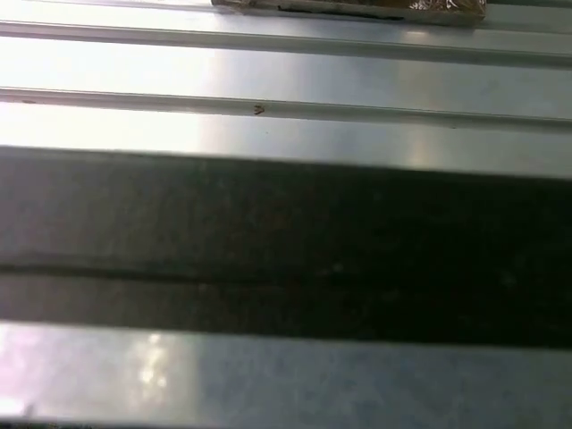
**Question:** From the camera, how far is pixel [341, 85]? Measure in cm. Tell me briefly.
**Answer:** 20.7 cm, roughly.

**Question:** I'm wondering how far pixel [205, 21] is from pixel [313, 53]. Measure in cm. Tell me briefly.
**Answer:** I'd say 6.6 cm.

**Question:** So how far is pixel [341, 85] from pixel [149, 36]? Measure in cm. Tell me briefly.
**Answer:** 11.7 cm

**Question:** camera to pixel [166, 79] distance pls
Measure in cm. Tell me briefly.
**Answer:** Maybe 20.5 cm.

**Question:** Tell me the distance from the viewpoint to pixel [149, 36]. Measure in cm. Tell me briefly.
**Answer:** Around 20.8 cm.

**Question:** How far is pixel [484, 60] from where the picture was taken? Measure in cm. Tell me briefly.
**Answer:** Close to 21.1 cm.

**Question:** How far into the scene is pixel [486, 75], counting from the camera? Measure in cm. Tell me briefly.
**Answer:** 20.9 cm.

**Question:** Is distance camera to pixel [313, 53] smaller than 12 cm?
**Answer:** no

